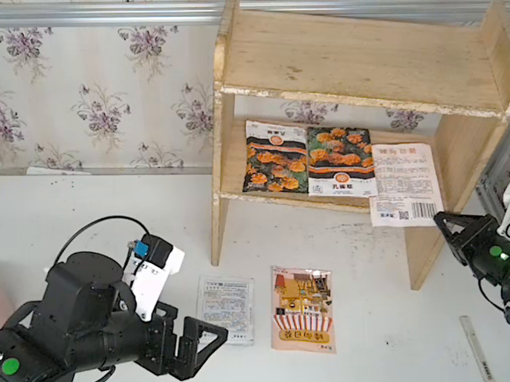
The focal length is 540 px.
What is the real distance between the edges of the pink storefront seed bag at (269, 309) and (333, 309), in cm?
11.8
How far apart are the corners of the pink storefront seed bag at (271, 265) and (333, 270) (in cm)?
11.9
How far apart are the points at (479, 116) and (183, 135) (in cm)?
64.2
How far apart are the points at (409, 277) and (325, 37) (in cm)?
50.0
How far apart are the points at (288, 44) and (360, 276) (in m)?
0.482
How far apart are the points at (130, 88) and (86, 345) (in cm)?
68.9
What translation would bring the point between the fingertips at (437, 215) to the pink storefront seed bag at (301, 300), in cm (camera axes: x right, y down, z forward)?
-18.8, 15.6, 15.7
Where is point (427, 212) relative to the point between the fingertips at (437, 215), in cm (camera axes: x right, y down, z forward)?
-1.2, -0.5, 1.1
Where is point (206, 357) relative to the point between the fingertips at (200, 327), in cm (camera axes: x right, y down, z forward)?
0.8, 2.0, -7.3
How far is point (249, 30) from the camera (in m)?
0.832
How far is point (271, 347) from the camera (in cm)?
95.6
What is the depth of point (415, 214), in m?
0.864
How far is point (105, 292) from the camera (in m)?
0.516
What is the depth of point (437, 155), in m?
0.953
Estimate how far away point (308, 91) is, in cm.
73.2
